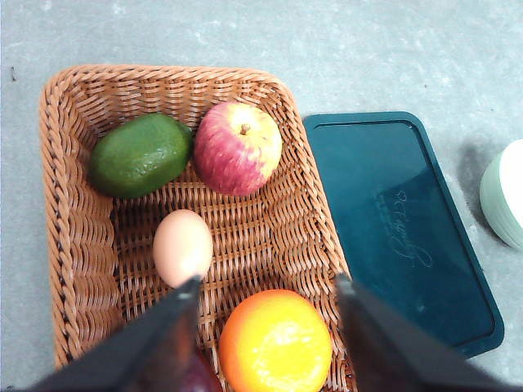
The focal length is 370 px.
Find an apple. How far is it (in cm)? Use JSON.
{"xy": [237, 155], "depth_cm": 27.7}
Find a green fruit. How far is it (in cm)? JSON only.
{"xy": [145, 153], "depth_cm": 26.9}
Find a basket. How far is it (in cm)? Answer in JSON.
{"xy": [274, 237], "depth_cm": 32.9}
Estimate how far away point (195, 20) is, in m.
0.42
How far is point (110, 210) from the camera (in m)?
0.30
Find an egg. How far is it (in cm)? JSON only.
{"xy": [182, 245], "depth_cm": 26.8}
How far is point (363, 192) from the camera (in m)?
0.39
